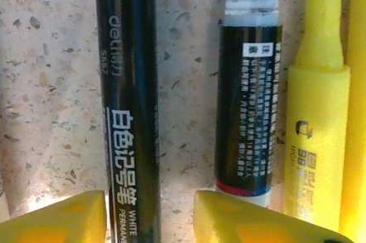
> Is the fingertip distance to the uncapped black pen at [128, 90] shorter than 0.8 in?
no
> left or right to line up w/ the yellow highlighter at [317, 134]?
right
